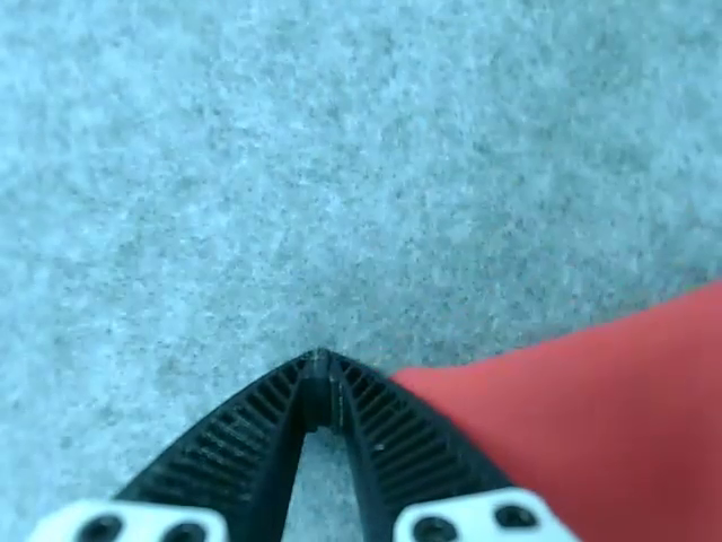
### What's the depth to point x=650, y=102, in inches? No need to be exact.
5 inches

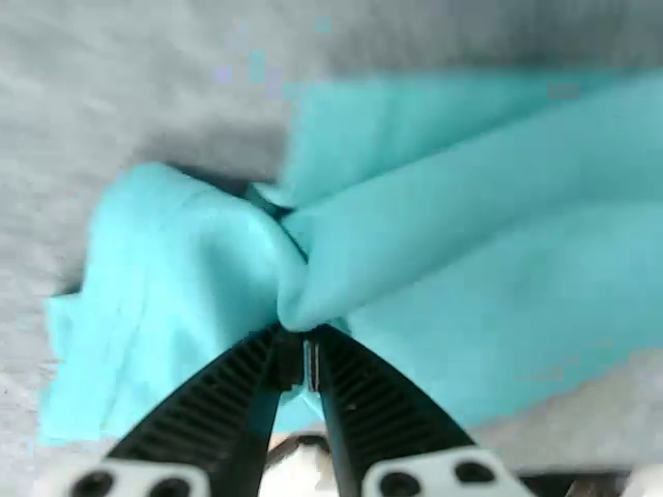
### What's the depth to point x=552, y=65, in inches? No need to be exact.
4 inches

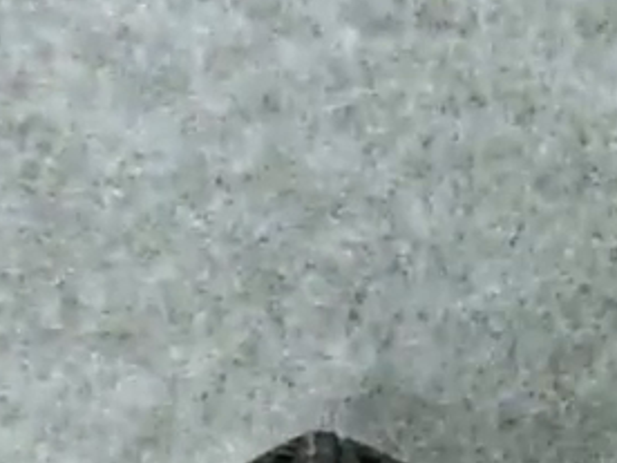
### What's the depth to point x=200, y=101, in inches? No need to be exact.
6 inches

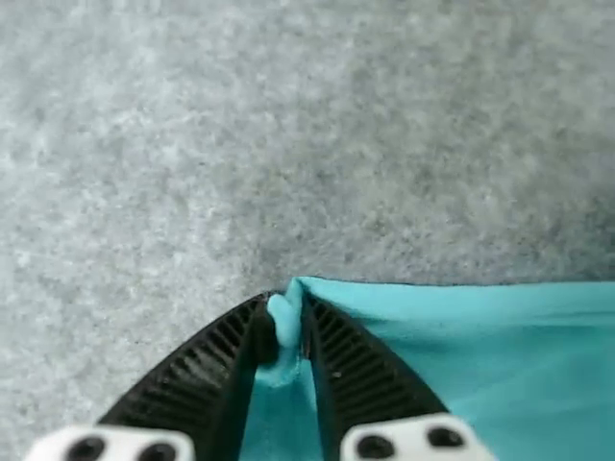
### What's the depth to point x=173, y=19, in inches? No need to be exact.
5 inches

